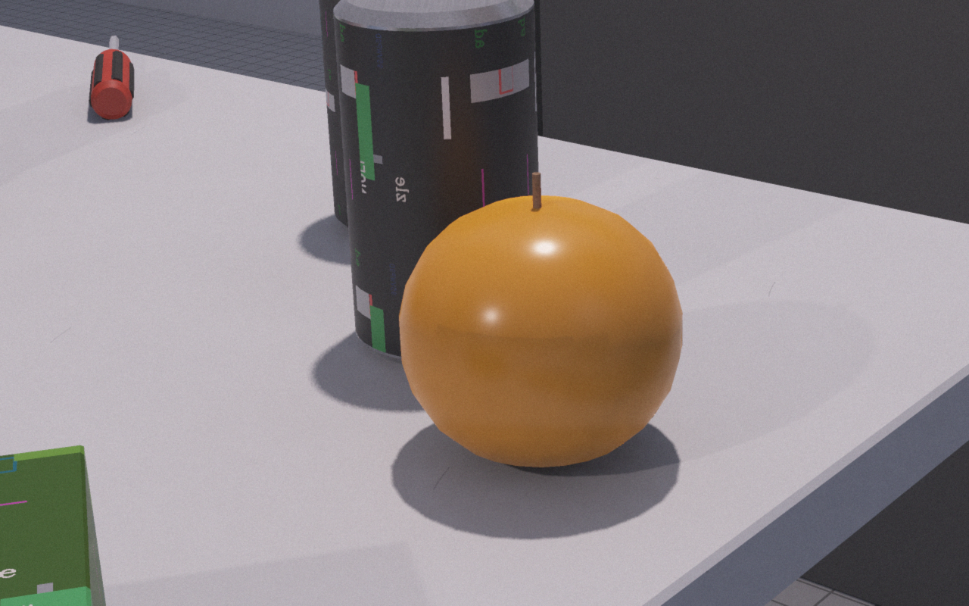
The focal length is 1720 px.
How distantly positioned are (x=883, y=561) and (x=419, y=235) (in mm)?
1531

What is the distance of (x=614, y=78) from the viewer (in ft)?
6.62

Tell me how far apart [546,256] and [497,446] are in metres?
0.06

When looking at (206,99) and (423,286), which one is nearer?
(423,286)

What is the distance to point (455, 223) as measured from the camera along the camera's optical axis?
1.657ft

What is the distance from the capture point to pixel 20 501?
0.37 m

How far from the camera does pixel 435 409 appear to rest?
0.49 metres

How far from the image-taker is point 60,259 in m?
0.70

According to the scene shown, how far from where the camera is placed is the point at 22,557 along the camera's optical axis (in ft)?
1.15

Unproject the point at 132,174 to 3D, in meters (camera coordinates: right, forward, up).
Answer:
(-0.163, 0.798, 0.060)

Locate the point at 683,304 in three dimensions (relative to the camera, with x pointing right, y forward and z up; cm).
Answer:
(7.3, 62.9, 0.0)

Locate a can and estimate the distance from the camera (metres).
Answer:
(428,132), 0.548 metres

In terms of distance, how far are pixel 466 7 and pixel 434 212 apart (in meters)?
0.07

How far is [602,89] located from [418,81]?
151.0 centimetres

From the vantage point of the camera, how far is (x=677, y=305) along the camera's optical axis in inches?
19.70

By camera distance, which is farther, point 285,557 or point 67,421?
point 67,421

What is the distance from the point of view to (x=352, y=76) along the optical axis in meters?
0.56

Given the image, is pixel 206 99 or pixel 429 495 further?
pixel 206 99
